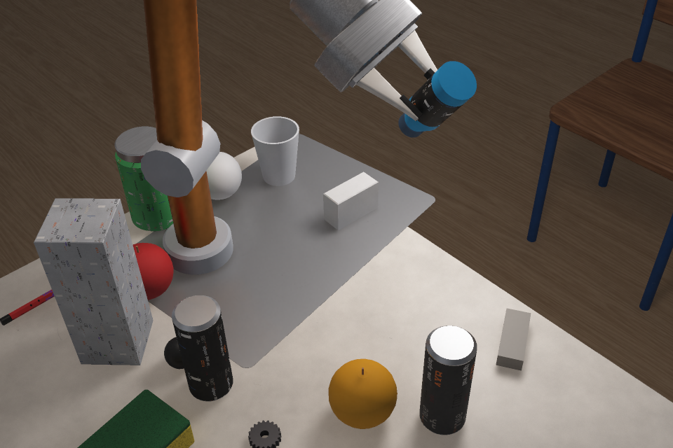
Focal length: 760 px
**If I'm looking through this camera, how far away is the gear at (262, 431) (centimetres)? Answer in JSON.**
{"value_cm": 86.1}

**Based on this photo, what's the distance between the jar at (135, 185) and the box at (96, 280) (centimetres)? Answer in JSON.**
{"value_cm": 25.0}

**The box at (96, 280) or the jar at (135, 185): which one is farther away from the camera? Answer in JSON.**
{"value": "jar"}

